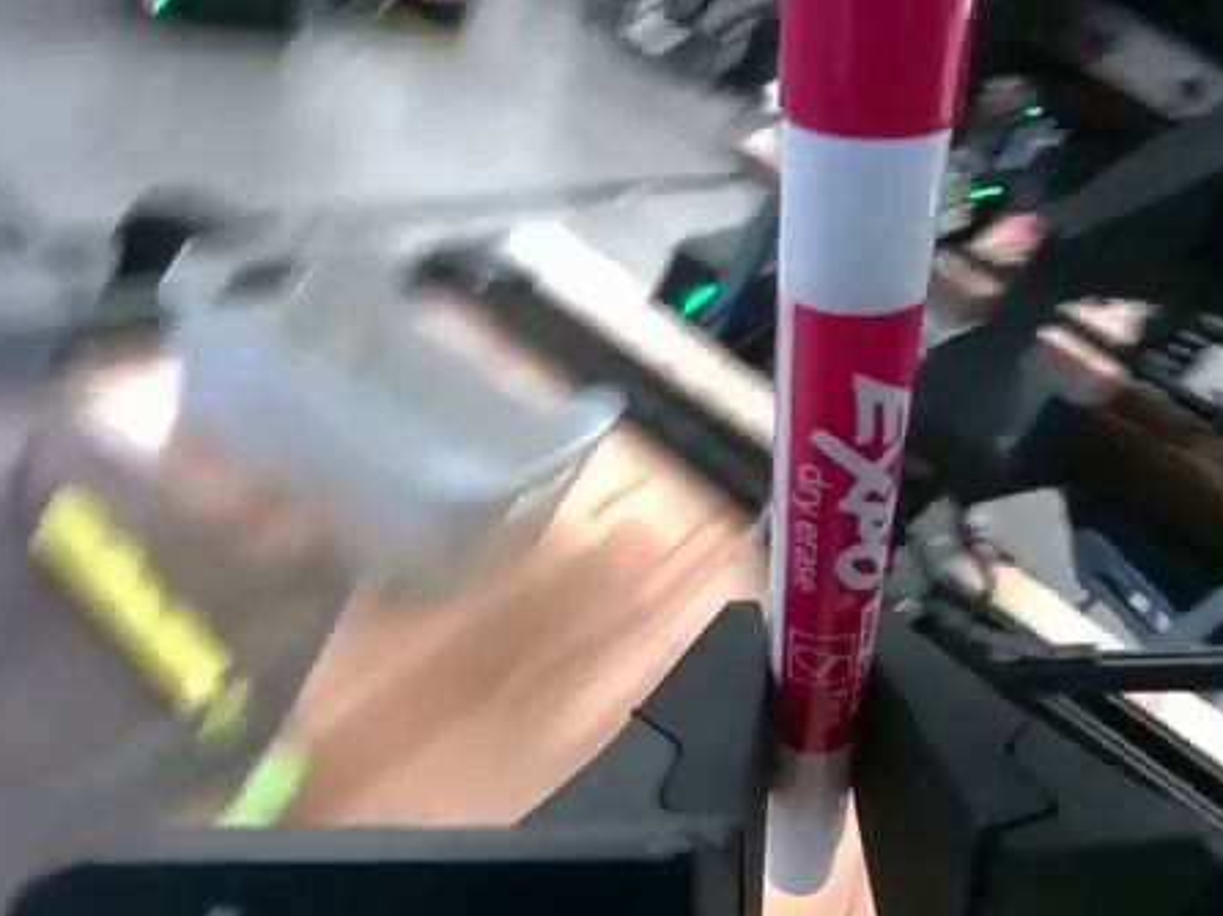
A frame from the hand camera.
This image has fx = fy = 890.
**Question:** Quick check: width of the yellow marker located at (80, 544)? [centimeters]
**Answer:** I'd put it at 2.5 cm.

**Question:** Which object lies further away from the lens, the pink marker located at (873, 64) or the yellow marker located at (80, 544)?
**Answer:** I'd go with the yellow marker.

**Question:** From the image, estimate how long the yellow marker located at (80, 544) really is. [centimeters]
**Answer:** It's about 12.0 cm long.

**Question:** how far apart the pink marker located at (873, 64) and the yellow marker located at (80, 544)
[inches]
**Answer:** roughly 15.7 in

